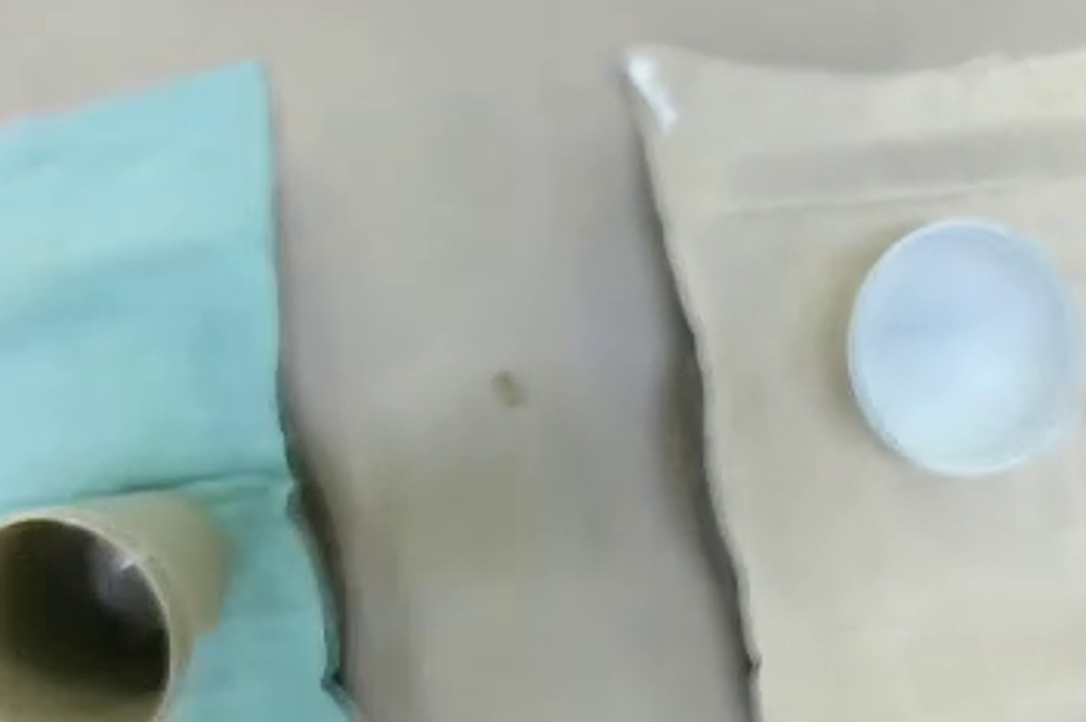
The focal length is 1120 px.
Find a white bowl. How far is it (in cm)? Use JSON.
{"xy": [967, 319], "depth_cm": 50.7}
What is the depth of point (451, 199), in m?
0.502
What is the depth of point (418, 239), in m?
0.502
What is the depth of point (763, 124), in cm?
51.6
